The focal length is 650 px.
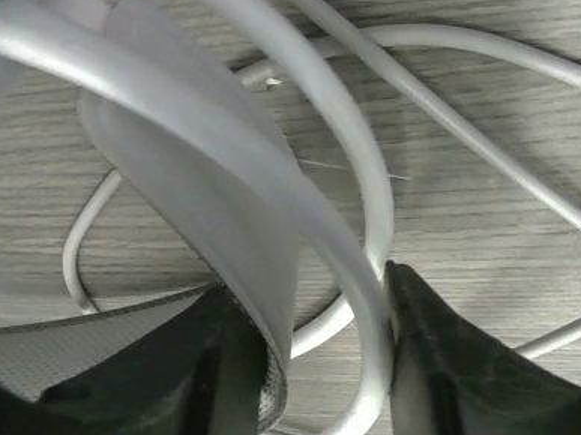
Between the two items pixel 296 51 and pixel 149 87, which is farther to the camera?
pixel 296 51

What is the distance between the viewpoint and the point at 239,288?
0.348 feet

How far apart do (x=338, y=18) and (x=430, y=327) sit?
5.5 cm

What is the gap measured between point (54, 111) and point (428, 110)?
0.08 m

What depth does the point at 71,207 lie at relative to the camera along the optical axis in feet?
0.57

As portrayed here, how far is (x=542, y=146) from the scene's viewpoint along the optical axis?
0.13 metres

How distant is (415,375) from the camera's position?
0.309 ft

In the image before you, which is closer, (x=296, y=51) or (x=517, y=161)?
(x=296, y=51)

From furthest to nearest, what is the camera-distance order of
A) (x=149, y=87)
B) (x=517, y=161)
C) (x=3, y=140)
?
(x=3, y=140) > (x=517, y=161) > (x=149, y=87)

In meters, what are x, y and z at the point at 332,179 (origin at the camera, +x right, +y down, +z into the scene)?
(0.010, -0.009, 0.144)

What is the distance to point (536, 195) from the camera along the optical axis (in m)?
0.13

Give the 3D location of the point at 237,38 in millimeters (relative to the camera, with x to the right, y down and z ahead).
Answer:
(-10, -35, 127)

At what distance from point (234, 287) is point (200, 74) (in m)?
0.03

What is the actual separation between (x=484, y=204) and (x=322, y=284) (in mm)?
51

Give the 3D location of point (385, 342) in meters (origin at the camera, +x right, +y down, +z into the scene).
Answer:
(0.017, 0.022, 0.116)

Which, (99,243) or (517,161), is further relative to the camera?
(99,243)

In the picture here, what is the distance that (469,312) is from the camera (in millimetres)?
171

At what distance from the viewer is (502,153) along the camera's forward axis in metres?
0.13

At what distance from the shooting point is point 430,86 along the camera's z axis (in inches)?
4.79

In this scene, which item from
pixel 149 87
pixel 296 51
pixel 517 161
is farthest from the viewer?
pixel 517 161

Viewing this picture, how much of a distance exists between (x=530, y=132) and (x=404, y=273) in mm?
37

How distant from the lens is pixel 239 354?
10.8cm

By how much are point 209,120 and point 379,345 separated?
0.05 meters
